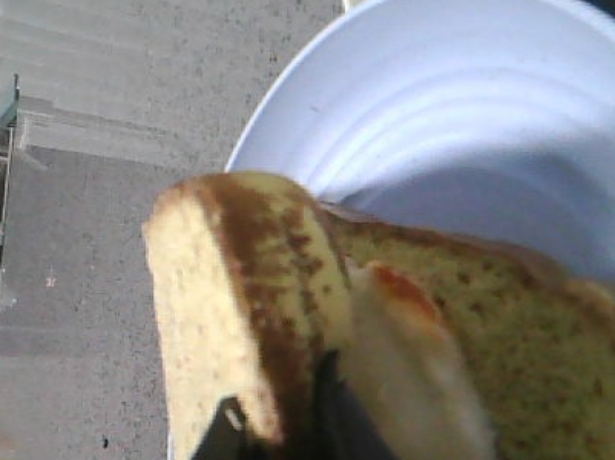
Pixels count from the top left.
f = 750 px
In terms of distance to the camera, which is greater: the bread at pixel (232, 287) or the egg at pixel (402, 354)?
The egg
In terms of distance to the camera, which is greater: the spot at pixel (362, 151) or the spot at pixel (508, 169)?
The spot at pixel (362, 151)
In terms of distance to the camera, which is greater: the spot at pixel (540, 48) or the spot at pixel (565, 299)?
The spot at pixel (540, 48)
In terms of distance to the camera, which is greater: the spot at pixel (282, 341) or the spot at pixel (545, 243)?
The spot at pixel (545, 243)
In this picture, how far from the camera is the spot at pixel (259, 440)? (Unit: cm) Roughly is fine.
10 centimetres
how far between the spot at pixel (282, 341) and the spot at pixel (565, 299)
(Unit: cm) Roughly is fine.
6 centimetres
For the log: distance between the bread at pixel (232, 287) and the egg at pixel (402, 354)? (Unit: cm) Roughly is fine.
4 centimetres
